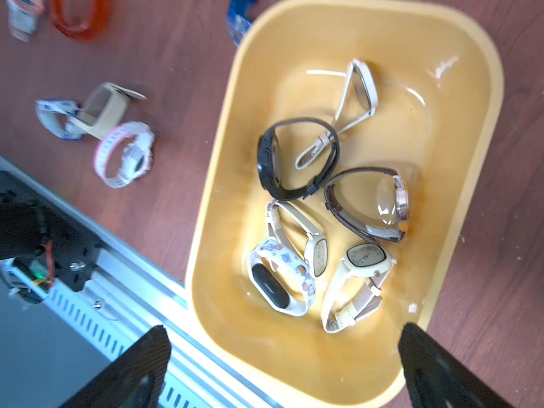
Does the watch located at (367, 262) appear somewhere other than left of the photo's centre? yes
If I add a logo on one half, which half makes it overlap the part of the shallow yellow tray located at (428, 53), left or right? right
